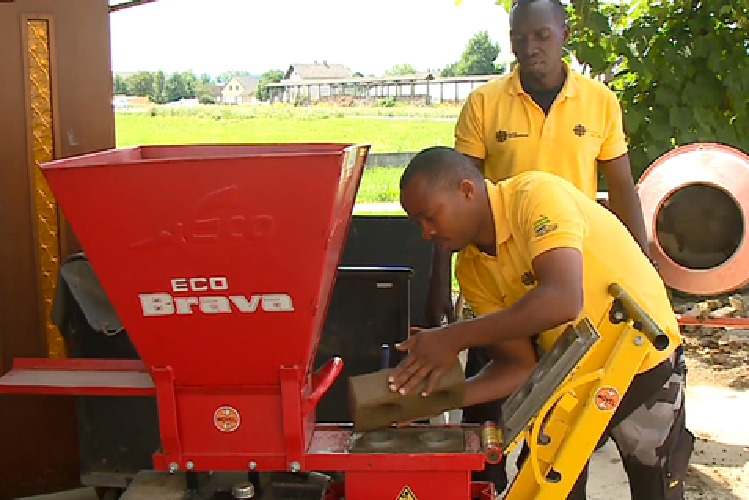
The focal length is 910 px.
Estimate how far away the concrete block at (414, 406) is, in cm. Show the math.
Edge pixels: (349, 405), (466, 382)
Actual span ≈ 29.6 cm
Apparent span = √((466 − 349)² + (405 − 382)²) = 119 px
Distance = focal length × actual span ÷ apparent span = 910 × 29.6 ÷ 119 = 226.4 cm
